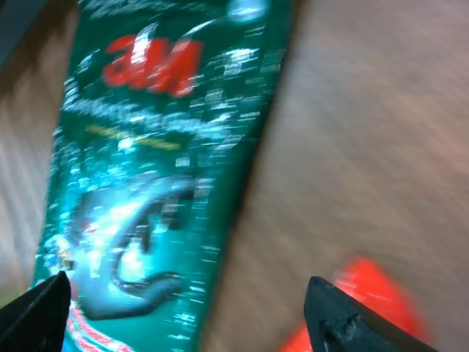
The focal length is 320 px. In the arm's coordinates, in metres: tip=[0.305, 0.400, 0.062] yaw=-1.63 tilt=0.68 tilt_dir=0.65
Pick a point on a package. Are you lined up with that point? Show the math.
Package: pixel (176, 60)
Spot straight below the gripper: (255, 253)
Offset right in the image ≈ -0.040 m
Offset up in the image ≈ 0.102 m
Image right, in the arm's axes = (cos(yaw), sin(yaw)) = (cos(-1.63), sin(-1.63)) = (-0.059, -0.998)
Image up, in the arm's axes = (-sin(yaw), cos(yaw)) = (0.998, -0.059)
Move = offset right × image right + offset up × image up = -0.040 × (-0.059, -0.998) + 0.102 × (0.998, -0.059) = (0.104, 0.034) m
New position = tip + move = (0.305, 0.400) + (0.104, 0.034) = (0.409, 0.434) m
Length of the move = √(0.104² + 0.034²) = 0.109 m
Lined up (within 0.02 m)? 0.109 ≥ 0.02, so no
